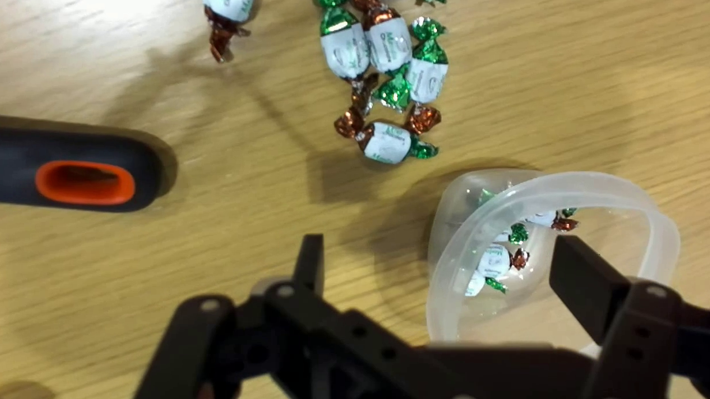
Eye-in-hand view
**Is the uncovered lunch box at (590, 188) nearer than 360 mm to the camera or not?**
yes

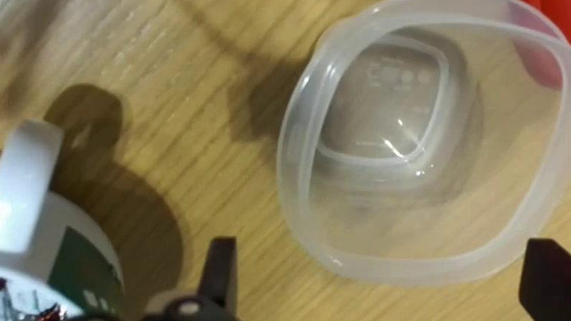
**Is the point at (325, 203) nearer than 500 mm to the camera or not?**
yes

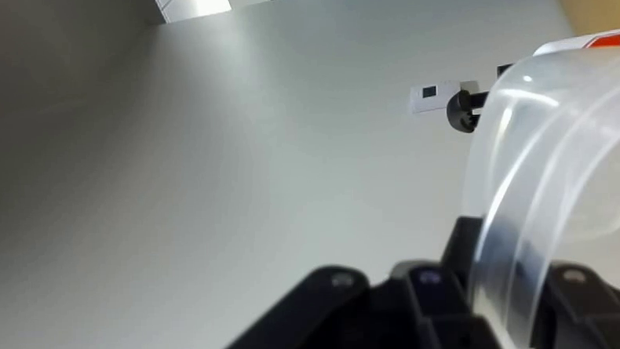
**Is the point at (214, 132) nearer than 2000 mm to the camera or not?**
yes

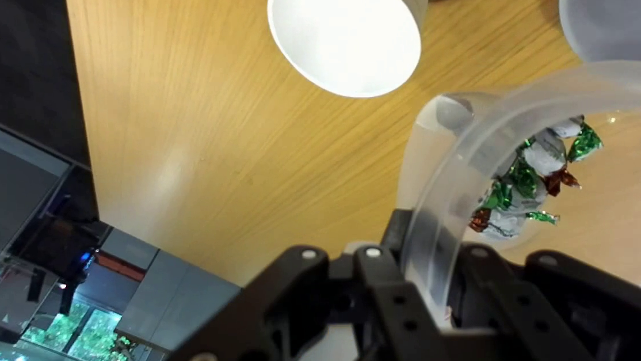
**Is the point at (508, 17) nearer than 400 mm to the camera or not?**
yes

